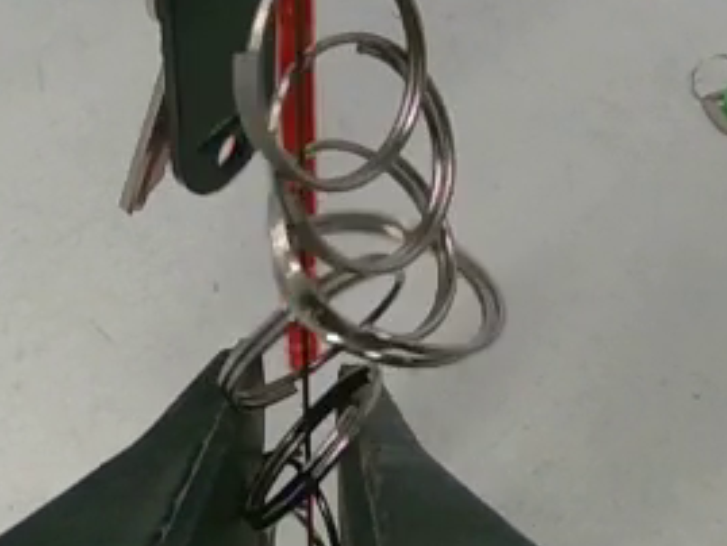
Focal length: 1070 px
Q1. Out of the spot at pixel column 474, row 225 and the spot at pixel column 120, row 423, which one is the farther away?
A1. the spot at pixel column 474, row 225

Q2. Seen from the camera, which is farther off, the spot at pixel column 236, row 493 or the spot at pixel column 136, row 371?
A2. the spot at pixel column 136, row 371

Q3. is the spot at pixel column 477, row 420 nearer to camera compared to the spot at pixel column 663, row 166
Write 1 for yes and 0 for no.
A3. 1

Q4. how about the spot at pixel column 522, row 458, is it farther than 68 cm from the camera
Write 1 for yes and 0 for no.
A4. 0

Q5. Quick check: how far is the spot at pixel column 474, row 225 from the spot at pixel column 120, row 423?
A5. 13 cm

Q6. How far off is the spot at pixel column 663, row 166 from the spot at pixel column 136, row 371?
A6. 19 cm

